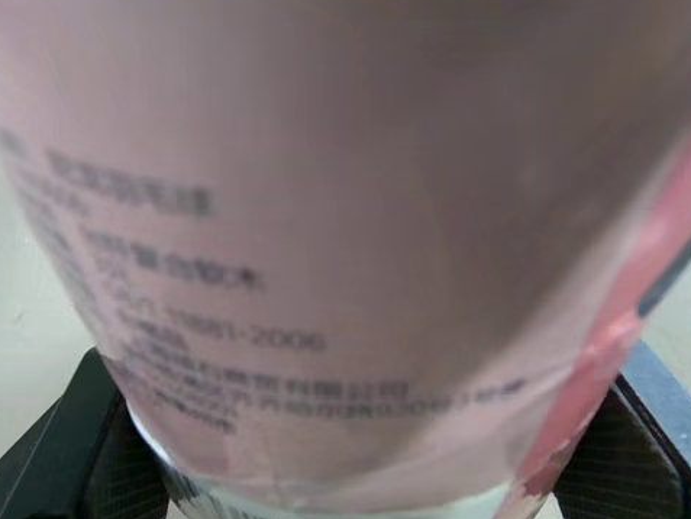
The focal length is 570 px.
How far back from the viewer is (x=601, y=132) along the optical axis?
0.042 metres

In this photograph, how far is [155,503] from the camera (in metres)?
0.073

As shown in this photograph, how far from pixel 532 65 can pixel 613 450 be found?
0.163ft

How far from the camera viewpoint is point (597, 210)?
0.152ft

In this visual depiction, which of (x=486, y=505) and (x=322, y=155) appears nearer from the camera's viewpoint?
(x=322, y=155)

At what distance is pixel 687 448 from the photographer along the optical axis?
60 millimetres

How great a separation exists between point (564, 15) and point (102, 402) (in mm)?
60

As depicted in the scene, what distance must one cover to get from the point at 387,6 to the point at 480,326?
0.027 metres

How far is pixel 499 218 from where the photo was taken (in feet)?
0.142

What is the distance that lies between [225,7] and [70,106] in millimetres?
14

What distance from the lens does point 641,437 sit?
6.3 cm

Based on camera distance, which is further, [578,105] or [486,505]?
[486,505]

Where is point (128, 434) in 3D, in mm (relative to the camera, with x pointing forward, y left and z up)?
(65, 26, -21)

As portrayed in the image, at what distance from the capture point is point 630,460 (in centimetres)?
6.5

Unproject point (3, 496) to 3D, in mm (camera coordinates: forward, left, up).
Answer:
(57, 36, -25)

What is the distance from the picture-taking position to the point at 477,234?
44 mm

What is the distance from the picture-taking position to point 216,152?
3.9 centimetres

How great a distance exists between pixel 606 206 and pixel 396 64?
2.2cm

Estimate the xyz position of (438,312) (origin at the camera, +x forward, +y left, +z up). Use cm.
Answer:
(4.7, -0.8, -0.4)
